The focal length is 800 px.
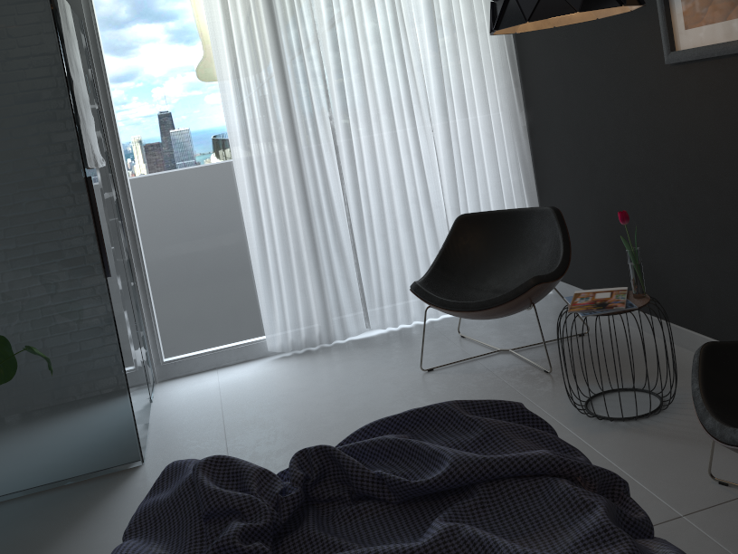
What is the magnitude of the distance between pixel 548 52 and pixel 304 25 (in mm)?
1424

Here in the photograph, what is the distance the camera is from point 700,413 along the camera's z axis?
7.50 feet

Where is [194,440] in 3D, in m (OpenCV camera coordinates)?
(-0.79, 0.74, 3.80)

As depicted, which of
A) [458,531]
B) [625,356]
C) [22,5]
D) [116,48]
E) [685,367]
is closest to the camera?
[458,531]

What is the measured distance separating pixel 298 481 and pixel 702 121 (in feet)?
7.90

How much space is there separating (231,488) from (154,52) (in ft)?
11.1

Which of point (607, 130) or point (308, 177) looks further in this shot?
point (308, 177)

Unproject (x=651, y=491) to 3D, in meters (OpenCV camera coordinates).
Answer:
(0.91, 0.68, 2.64)

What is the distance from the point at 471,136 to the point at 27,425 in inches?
115

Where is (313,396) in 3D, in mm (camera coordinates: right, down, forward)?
(-275, 584, 4090)

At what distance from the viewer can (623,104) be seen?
3.81 metres

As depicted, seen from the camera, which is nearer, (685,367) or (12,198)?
(12,198)

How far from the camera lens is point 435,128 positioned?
4829mm

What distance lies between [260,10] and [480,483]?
11.7ft

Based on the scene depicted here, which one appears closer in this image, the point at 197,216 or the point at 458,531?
the point at 458,531

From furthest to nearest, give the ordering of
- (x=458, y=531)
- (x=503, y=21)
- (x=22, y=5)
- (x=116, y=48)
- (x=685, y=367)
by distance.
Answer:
(x=116, y=48) > (x=685, y=367) > (x=22, y=5) > (x=503, y=21) > (x=458, y=531)

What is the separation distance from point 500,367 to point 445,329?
2.74 feet

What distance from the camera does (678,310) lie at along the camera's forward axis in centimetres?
379

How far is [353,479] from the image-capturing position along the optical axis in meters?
1.74

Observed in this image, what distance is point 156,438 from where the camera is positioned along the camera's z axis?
12.8 feet

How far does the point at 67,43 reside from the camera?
3.44 metres

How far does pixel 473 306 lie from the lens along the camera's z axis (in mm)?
3814

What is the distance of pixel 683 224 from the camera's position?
3.57 metres
